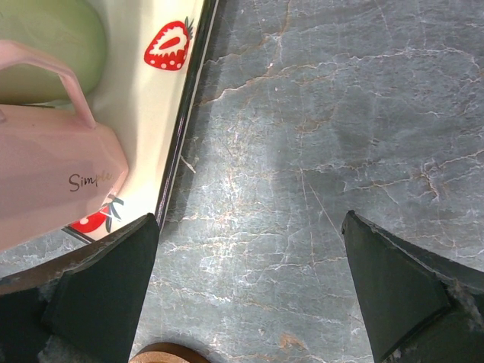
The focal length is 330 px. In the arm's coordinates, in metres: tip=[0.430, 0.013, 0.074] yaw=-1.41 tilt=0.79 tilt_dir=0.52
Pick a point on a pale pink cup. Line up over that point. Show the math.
Pale pink cup: pixel (24, 191)
Where the gripper would land: (285, 195)
Gap right in the image ~ -0.106 m
Gap up in the image ~ 0.012 m
Image right, in the arm's axes = (cos(yaw), sin(yaw)) = (cos(-1.41), sin(-1.41)) = (0.160, -0.987)
Image up, in the arm's axes = (-sin(yaw), cos(yaw)) = (0.987, 0.160)
Move = gap right * image right + gap up * image up = -0.106 * (0.160, -0.987) + 0.012 * (0.987, 0.160) = (-0.005, 0.107) m
Target = tip + move = (0.430, 0.013) + (-0.005, 0.107) = (0.425, 0.120) m
Length of the move = sqrt((-0.005)**2 + 0.107**2) = 0.107 m
Lined up already (within 0.02 m)? 0.107 >= 0.02, so no
